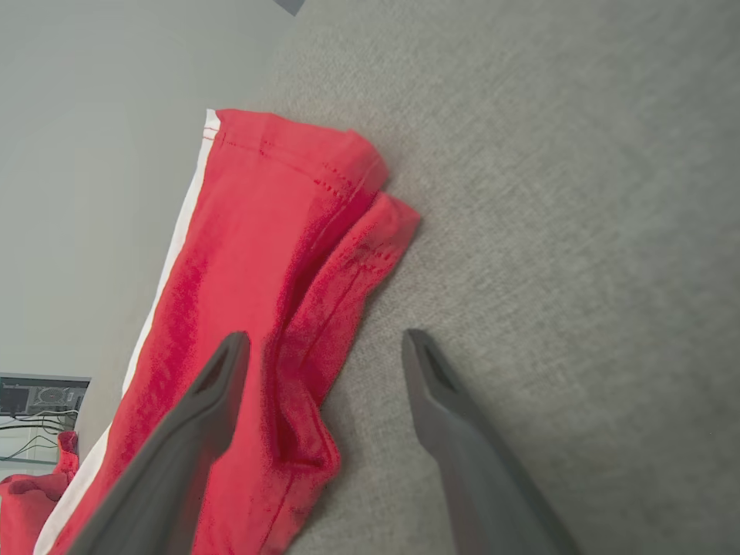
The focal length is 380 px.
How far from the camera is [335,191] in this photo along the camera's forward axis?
117 millimetres

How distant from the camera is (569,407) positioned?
72 mm

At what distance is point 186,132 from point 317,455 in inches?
22.08

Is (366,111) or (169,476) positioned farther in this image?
(366,111)

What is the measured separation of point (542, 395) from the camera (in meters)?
0.076

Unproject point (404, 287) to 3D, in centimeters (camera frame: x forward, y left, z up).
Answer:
(10.5, -0.9, -0.3)

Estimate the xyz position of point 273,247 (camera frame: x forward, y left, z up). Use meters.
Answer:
(0.135, 0.035, 0.011)

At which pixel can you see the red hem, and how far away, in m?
[291,254], 0.119 m

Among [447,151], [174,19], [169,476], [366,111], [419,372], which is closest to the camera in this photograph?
[169,476]

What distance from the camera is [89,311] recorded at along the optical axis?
730 millimetres

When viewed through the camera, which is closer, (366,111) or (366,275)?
(366,275)

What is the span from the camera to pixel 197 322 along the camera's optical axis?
0.169 metres

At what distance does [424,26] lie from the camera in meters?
0.127

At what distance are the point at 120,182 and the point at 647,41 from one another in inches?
25.56

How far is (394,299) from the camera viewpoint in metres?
0.106

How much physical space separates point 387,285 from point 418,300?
0.013 m

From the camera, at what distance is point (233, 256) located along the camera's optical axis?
15.8 cm

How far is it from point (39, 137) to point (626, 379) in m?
0.654
